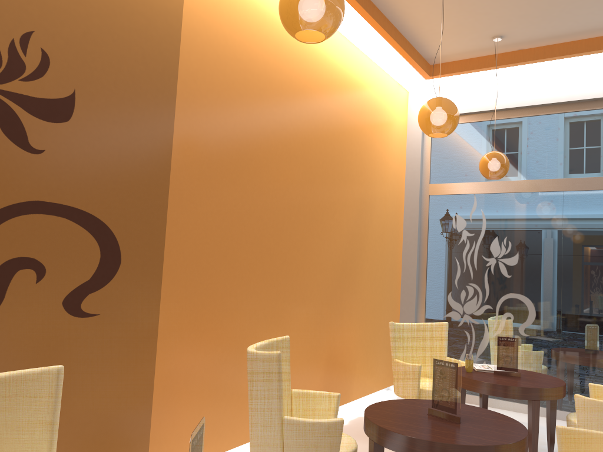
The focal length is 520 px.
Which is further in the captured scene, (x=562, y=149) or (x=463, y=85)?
(x=463, y=85)

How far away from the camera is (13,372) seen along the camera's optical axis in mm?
2055

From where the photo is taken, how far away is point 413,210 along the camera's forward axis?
21.9 ft

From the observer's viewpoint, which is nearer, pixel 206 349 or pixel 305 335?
pixel 206 349

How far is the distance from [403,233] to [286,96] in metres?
2.92

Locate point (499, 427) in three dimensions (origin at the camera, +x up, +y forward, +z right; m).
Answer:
(-1.08, 2.79, 1.06)

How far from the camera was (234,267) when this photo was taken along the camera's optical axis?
3.91m

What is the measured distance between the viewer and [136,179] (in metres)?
3.14

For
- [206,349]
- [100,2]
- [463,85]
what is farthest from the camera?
[463,85]

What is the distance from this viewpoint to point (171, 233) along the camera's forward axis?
3.38m

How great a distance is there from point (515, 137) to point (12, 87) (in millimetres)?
5390

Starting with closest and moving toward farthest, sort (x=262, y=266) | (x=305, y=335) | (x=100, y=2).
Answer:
(x=100, y=2), (x=262, y=266), (x=305, y=335)

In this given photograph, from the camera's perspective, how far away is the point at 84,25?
2846 mm

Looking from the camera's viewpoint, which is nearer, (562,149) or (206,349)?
(206,349)

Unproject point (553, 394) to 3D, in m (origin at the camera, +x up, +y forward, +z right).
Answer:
(-1.27, 3.94, 1.90)

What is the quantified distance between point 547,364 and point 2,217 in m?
5.51

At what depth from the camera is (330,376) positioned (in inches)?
203

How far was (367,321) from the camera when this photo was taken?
19.2 feet

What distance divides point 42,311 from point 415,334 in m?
3.65

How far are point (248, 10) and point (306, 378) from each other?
318 cm

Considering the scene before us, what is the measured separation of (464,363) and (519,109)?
10.3ft

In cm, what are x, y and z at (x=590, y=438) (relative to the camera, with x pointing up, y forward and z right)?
(-115, 283, 157)

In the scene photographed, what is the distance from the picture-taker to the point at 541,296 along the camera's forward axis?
5862mm
